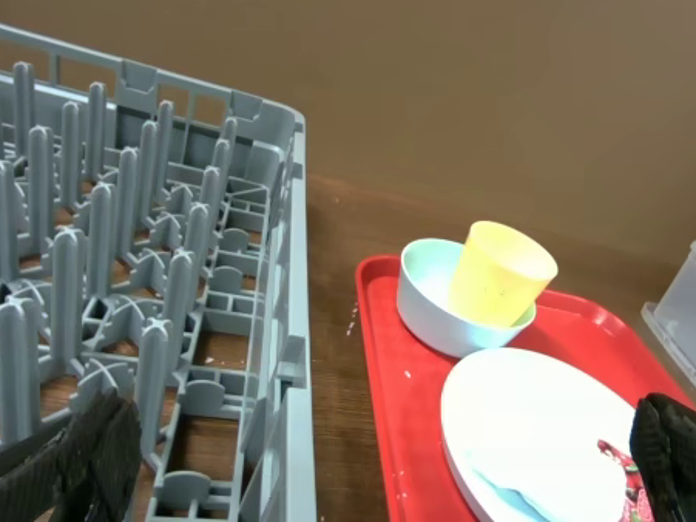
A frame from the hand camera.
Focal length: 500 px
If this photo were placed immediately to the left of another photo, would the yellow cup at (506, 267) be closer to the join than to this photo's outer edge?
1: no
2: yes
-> 2
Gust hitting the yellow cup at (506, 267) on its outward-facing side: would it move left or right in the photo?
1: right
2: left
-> 2
